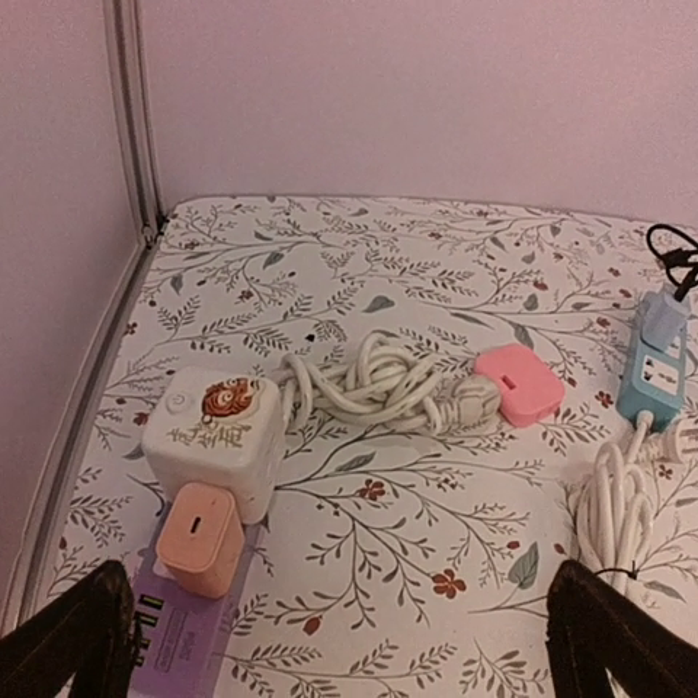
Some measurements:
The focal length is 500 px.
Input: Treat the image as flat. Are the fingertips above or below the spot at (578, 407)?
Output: below
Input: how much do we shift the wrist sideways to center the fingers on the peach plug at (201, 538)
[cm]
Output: left 6.0 centimeters
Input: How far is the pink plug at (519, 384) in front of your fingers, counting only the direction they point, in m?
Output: 0.242 meters
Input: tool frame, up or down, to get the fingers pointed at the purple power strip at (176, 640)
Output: down
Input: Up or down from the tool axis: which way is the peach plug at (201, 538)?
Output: down
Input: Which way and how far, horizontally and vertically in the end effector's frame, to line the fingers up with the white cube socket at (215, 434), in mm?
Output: left 56 millimeters, down 42 millimeters
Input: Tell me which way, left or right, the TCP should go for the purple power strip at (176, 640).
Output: left
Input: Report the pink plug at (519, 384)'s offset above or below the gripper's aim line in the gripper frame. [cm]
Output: down 8.9 centimeters
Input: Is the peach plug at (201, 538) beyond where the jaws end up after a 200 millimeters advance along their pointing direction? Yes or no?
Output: no
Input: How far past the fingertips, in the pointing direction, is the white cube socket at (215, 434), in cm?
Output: 11.6 centimeters
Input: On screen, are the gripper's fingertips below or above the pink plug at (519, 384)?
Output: below
